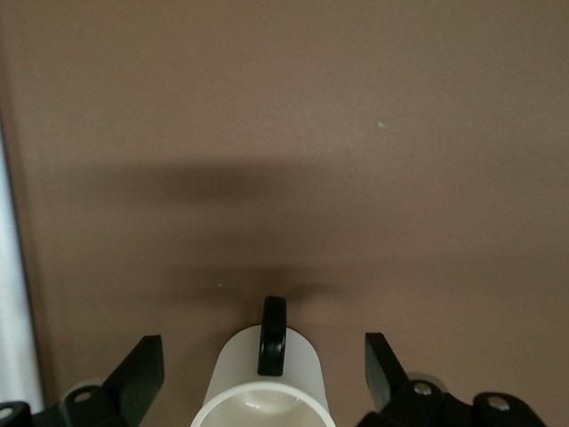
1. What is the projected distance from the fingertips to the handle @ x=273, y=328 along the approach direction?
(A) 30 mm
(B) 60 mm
(B) 60 mm
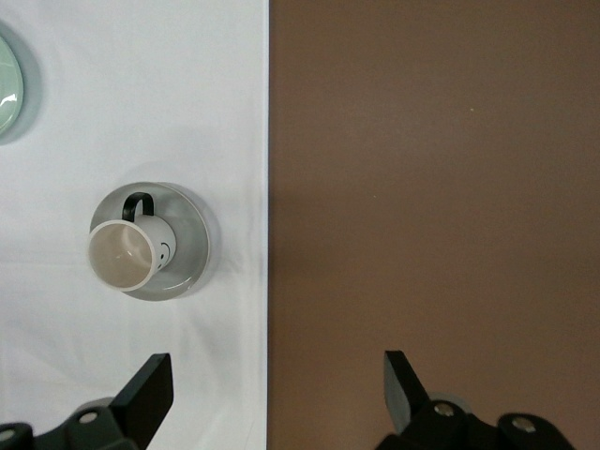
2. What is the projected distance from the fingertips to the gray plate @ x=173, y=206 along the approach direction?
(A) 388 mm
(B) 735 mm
(A) 388 mm
